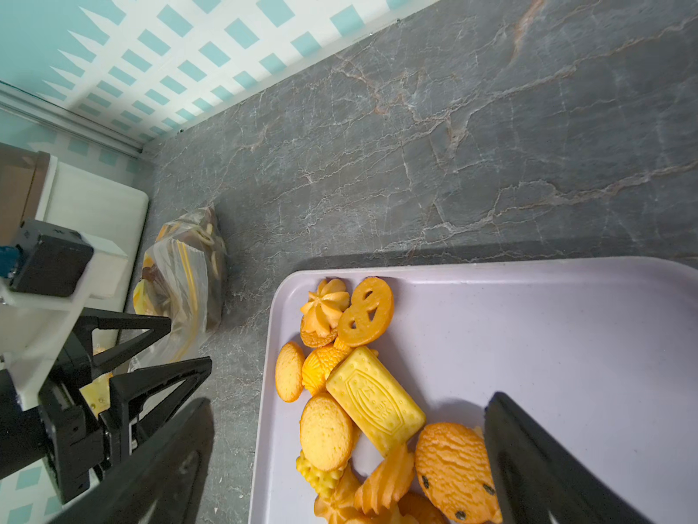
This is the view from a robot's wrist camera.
Q: how far away is point (587, 167) from the camera in this shot
A) 15.7 centimetres
B) 29.8 centimetres
A: A)
Q: how far away is point (280, 329) from the camera in this shot
A) 46.1 centimetres
B) 15.1 centimetres
C) 26.4 centimetres
A: C)
Q: how far away is point (332, 407) from the camera in this shot
A) 11.1 centimetres
B) 34.1 centimetres
C) 19.5 centimetres
D) 59.8 centimetres
A: C)
Q: how far away is point (657, 429) from the camera in this shot
A) 7.9 centimetres
B) 20.4 centimetres
C) 12.7 centimetres
D) 32.7 centimetres
A: C)
Q: how far away is point (617, 142) from the camera in this shot
A) 15.1 centimetres
B) 24.0 centimetres
C) 60.3 centimetres
D) 38.0 centimetres
A: A)
Q: how far away is point (8, 217) from the camera in this shot
A) 37.4 centimetres
B) 23.8 centimetres
A: A)
Q: How far are point (332, 407) and point (587, 167) from each other?
A) 19.8 centimetres
B) 34.7 centimetres
A: A)
